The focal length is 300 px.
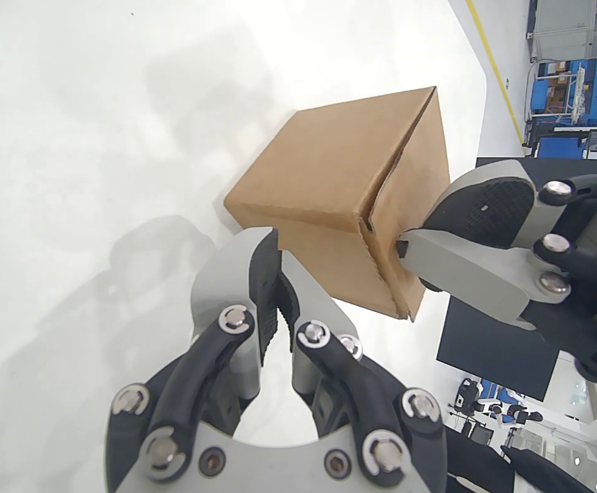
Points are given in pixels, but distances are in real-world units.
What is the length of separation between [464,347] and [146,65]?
122.0 centimetres

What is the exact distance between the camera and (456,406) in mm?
5372

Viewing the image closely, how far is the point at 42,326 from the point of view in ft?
0.34

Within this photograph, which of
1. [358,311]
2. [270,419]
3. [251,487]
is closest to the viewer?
[251,487]

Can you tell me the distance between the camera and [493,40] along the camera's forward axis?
10.100 feet

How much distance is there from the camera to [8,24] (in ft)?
0.27

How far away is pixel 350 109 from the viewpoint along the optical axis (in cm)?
15.9

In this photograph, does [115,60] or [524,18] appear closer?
[115,60]

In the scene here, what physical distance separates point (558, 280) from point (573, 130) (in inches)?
310.27

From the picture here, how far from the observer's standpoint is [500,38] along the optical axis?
3.26 meters

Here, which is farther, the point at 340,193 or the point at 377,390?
the point at 340,193

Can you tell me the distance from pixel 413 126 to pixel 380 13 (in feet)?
0.58

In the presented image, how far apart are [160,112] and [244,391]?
0.12 m

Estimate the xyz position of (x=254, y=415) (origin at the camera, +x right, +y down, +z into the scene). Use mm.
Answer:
(-31, 123, 206)

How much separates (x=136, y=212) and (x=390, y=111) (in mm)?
125

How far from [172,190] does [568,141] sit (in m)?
7.93

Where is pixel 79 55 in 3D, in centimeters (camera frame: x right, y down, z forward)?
(-8.0, -7.1, 10.0)

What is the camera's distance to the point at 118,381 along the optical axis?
12.8 centimetres

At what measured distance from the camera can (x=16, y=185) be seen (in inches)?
3.60

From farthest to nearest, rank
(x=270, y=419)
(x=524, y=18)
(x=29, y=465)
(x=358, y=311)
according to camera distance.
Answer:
1. (x=524, y=18)
2. (x=358, y=311)
3. (x=270, y=419)
4. (x=29, y=465)

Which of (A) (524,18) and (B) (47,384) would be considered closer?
(B) (47,384)

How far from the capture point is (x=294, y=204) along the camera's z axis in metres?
0.13

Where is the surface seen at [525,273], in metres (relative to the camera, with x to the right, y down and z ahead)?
(0.076, 0.009, 0.101)
